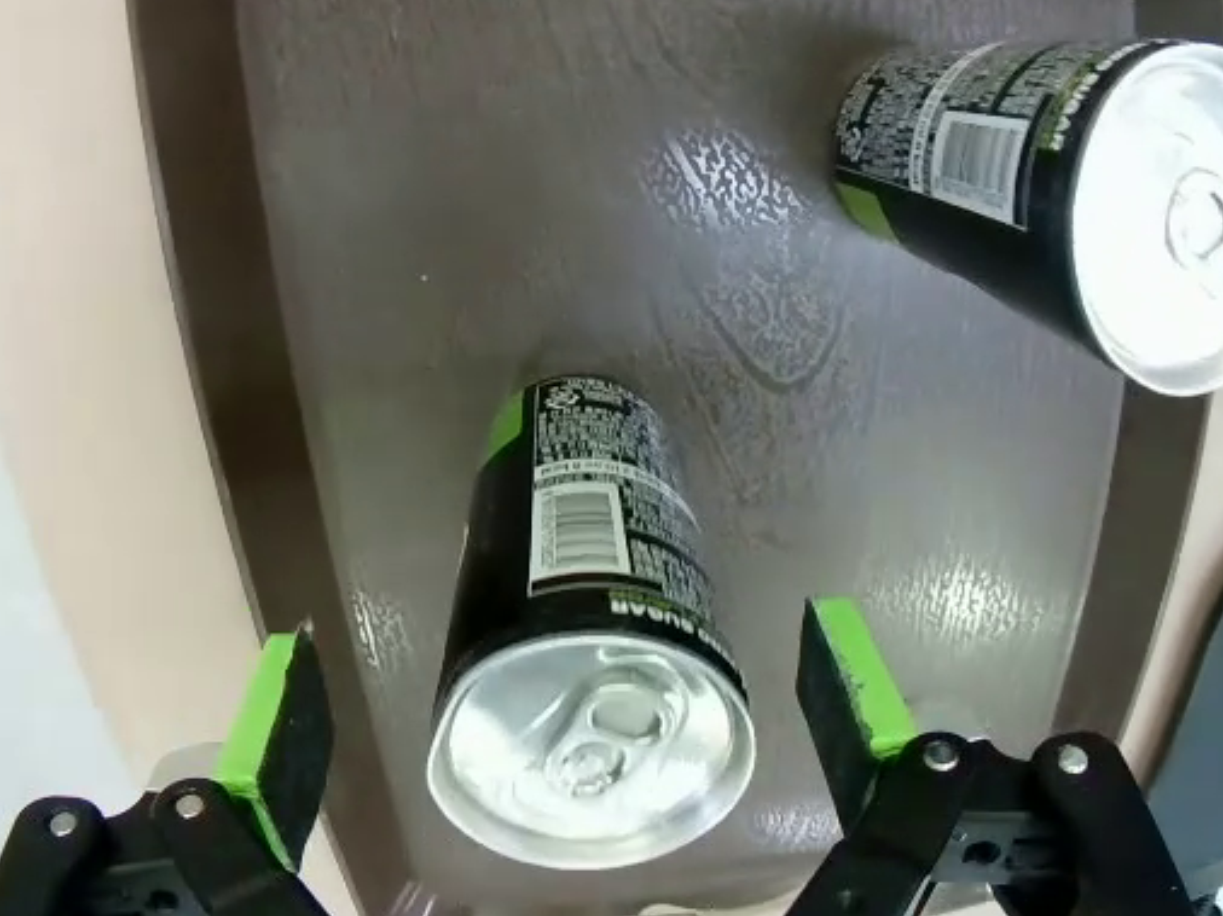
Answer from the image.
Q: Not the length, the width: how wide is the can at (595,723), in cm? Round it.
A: about 4 cm
